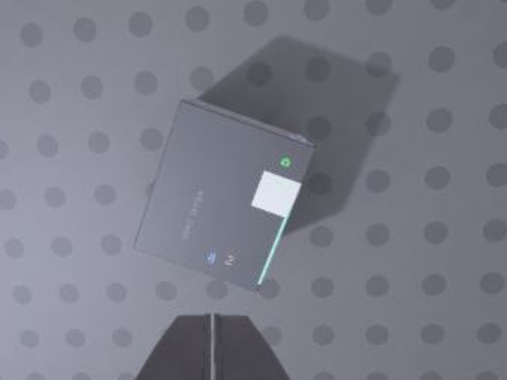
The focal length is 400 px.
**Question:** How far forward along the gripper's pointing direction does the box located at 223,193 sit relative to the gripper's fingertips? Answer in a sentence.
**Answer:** To be level with the box located at 223,193, the gripper must still advance 4.0 in.

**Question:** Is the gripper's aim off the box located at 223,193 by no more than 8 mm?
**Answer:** No.

